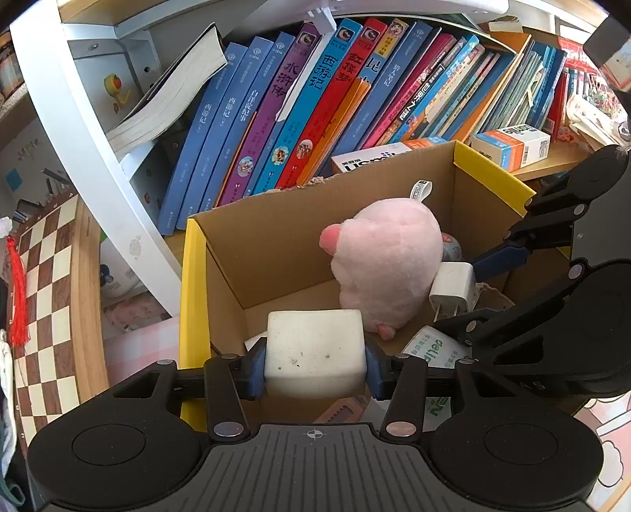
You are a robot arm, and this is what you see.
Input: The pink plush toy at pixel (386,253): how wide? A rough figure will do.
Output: Roughly 0.08 meters.
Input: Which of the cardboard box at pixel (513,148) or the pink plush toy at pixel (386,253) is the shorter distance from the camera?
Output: The pink plush toy.
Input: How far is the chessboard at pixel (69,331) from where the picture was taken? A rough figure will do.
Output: Roughly 0.18 meters.
